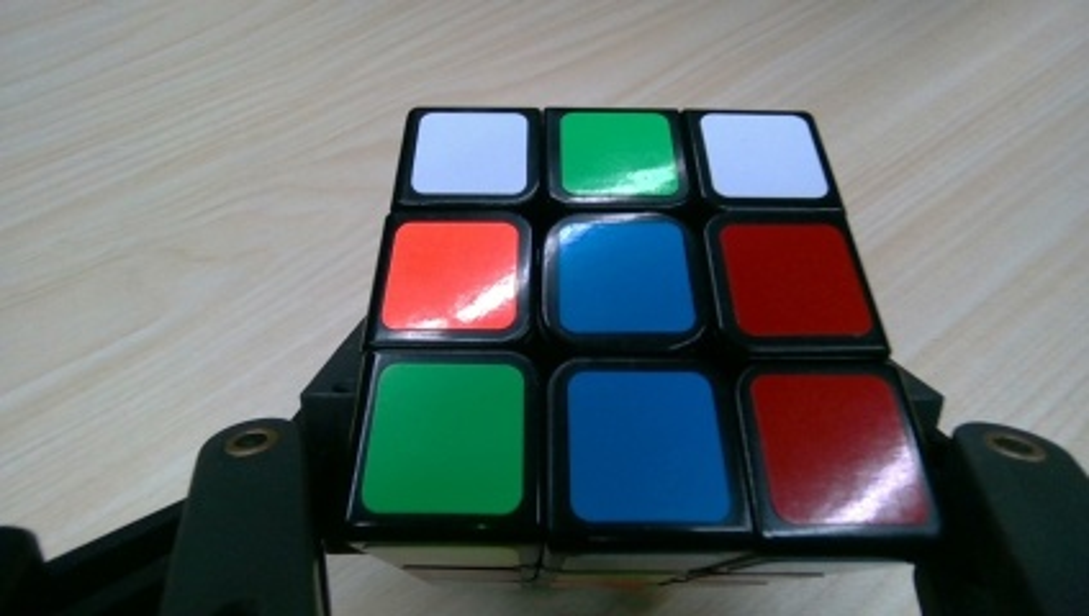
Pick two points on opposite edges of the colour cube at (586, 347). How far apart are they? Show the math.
Actual span ≈ 6.2 cm
Edges: (363, 347), (887, 347)
Span in the image = 887 − 363 = 524 px
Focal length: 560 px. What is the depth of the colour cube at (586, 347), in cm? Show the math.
Depth = focal length × actual span ÷ span in the image = 560 × 6.2 ÷ 524 = 6.6 cm
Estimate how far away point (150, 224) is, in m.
0.170
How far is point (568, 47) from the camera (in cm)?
20.7
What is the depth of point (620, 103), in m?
0.191
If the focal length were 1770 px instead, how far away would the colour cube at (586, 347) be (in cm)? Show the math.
Depth = focal length × actual span ÷ span in the image = 1770 × 6.2 ÷ 524 = 20.9 cm
